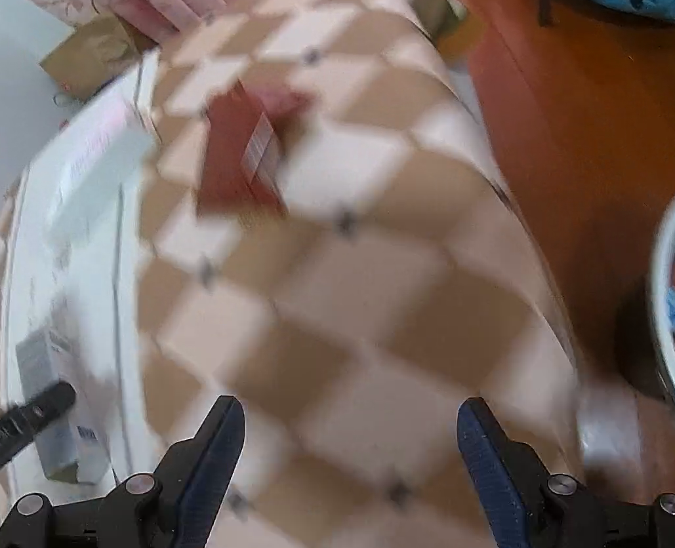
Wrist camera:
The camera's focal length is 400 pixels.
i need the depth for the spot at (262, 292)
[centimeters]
18.4
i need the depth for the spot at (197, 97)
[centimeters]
24.9
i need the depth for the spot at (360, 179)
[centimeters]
17.9
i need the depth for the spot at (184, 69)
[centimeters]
27.0
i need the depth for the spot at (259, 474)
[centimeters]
16.1
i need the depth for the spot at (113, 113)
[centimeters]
23.7
